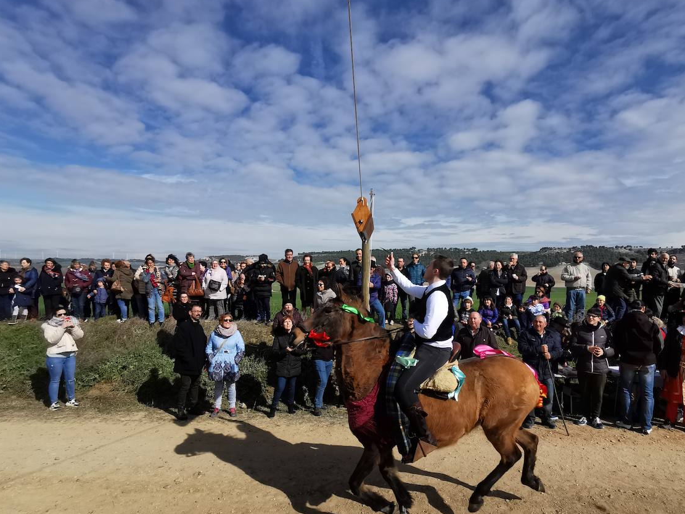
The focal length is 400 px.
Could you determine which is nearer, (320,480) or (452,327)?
(452,327)

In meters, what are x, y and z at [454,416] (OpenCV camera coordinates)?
(1.28, 1.84, 4.37)

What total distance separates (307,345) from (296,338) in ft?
0.94

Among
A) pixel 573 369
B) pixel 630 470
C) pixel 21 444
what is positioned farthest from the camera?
pixel 573 369

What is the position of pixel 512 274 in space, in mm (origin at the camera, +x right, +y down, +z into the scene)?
(4996, 539, 11319)

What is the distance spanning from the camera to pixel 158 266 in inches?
496

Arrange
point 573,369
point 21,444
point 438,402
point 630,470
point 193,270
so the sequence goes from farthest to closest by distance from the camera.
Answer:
point 193,270, point 573,369, point 21,444, point 630,470, point 438,402

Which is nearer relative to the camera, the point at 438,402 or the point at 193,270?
the point at 438,402

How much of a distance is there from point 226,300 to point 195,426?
228 inches

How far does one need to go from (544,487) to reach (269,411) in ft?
17.3

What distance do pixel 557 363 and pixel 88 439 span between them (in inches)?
355

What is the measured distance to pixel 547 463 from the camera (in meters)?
5.57

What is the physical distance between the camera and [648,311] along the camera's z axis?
24.8 feet

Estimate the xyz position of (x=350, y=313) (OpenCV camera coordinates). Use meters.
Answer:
(0.10, 0.65, 4.48)

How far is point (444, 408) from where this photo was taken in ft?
14.2

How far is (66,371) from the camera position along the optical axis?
8.42m

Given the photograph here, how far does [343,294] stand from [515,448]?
2.85 metres

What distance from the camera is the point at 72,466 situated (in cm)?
600

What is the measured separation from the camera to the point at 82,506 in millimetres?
4947

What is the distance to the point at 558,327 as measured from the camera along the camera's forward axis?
27.0ft

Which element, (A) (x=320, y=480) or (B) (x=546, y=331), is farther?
(B) (x=546, y=331)

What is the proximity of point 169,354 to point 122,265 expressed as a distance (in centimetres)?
479

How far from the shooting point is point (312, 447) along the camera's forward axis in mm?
6524
